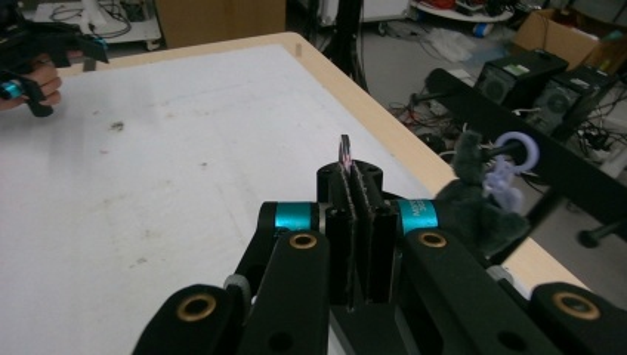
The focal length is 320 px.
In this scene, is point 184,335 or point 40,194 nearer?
point 184,335

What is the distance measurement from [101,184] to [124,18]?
2182mm

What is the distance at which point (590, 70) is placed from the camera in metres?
1.460

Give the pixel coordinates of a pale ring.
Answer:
(518, 151)

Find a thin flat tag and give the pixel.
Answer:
[343,154]

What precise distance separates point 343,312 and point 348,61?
141.6 cm

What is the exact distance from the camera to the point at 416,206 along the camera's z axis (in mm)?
83

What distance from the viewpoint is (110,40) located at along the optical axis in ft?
6.195

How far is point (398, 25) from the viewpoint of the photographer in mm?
2524

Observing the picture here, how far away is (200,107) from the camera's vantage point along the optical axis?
0.513 metres

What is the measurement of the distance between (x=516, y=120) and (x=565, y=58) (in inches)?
92.96

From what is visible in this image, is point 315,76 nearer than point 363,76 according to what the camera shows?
Yes

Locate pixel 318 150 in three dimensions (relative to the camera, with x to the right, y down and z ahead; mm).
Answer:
(7, -38, 462)

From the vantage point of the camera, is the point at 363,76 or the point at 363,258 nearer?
the point at 363,258

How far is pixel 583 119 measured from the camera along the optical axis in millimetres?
1532

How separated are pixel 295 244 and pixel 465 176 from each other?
224 millimetres

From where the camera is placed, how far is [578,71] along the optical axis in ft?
4.733

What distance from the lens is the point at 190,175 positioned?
410 mm

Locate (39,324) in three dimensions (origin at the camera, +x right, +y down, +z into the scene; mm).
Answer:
(-238, 128, 277)
